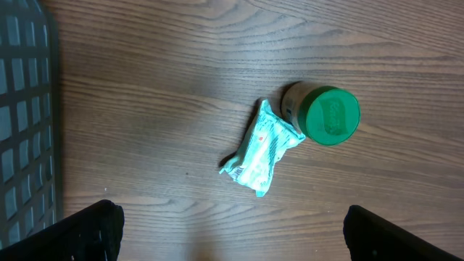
**Would moving the gripper 10 inches in its pointing direction leave it still before the green-lidded can? Reply YES or NO.**
NO

**Should you shift left or right to be lined up with the grey basket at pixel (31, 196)? Tell me briefly.**
Going by the photo, left.

**Gripper needs to go left or right to reach the green-lidded can? Tell me briefly.**
Right, as far as I can tell.

**How far is the grey basket from where the picture was taken? Tell me briefly.**
9.1 inches or so.

